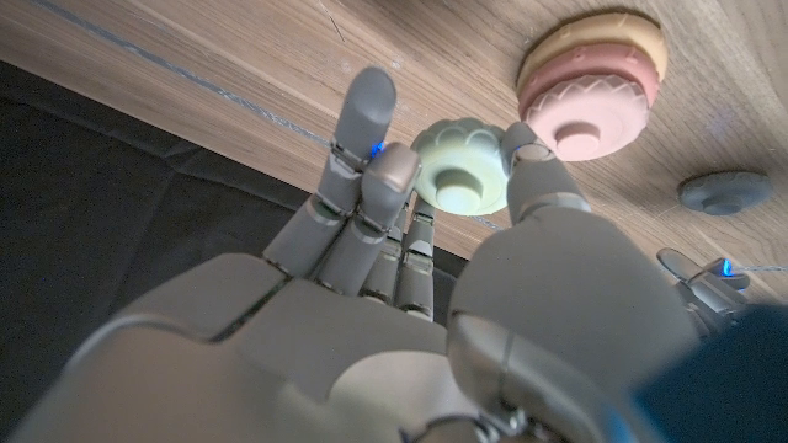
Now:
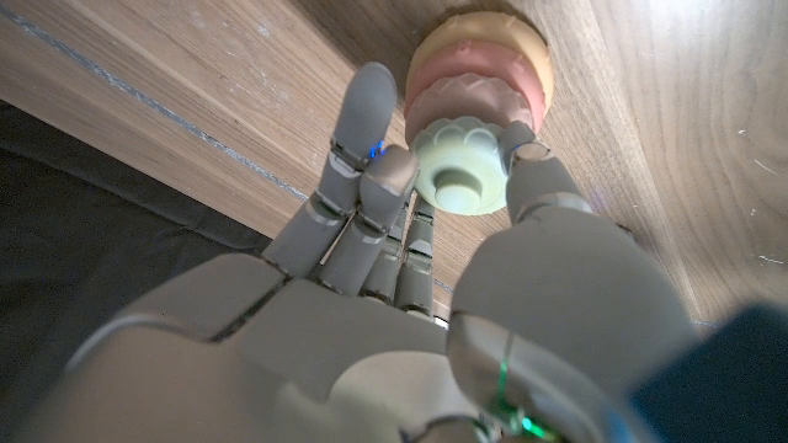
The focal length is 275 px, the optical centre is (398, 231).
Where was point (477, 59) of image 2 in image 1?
[592, 63]
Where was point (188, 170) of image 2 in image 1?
[316, 173]
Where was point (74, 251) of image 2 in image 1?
[251, 243]
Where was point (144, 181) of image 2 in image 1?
[282, 185]
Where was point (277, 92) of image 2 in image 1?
[399, 105]
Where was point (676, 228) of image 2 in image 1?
out of view
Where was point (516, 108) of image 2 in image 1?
[630, 97]
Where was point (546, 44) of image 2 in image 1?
[659, 28]
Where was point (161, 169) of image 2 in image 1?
[295, 174]
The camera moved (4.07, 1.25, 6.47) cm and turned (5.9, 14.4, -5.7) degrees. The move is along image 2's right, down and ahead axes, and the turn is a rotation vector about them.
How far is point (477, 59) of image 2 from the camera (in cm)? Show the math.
Match in image 1: (592, 63)
Lens distortion: small, but non-square pixels can throw off triangulation
Depth ≈ 13.6 cm
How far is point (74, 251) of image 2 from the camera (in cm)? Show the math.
Match in image 1: (251, 243)
Lens distortion: small
With the camera's turn undone = (251, 243) rotated by (-5.9, -14.4, 5.7) degrees = (142, 255)
Parallax in x = 142 − 74 = 68 px
Pixels from centre = 142 − 398 = -256 px
Depth = (focal length × move right − pixels from centre × move ahead) / parallax = (275 × 4.07 − (-256) × 6.47) / 68 = (1119.25 − (-1656.32)) / 68 = 2775.57 / 68 = 40.8 cm
